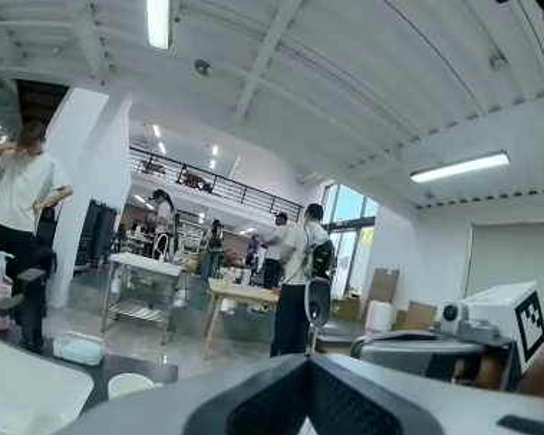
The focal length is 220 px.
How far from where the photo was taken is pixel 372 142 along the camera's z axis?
2389mm

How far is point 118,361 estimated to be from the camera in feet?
1.364

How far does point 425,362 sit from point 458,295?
3.844 meters

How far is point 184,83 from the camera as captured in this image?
2345mm

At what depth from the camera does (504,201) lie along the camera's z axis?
2251mm

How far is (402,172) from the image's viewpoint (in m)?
2.845

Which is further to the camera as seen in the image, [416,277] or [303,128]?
[416,277]

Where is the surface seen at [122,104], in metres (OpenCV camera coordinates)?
(-1.782, -1.379, 2.286)

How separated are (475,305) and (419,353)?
0.102m

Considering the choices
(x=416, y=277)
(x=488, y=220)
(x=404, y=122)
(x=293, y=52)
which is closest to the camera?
(x=293, y=52)

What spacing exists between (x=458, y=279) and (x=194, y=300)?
3.952m

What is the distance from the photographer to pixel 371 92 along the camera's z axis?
1.790m

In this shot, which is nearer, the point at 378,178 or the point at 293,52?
the point at 293,52

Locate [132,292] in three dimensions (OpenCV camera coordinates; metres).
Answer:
(-1.547, 0.762, 2.123)

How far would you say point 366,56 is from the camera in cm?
146.2

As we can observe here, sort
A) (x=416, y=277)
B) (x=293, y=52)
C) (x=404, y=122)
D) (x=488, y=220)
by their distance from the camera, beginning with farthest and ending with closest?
(x=416, y=277)
(x=488, y=220)
(x=404, y=122)
(x=293, y=52)

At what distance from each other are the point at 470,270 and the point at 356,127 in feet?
9.533

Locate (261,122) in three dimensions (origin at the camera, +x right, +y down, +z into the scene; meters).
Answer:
(-0.146, -1.230, 2.776)

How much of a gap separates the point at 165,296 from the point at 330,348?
7.001ft

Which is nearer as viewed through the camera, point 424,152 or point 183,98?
point 424,152

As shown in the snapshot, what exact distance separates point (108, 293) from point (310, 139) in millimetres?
2895

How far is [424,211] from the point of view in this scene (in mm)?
3580

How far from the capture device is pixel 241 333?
241.2 centimetres
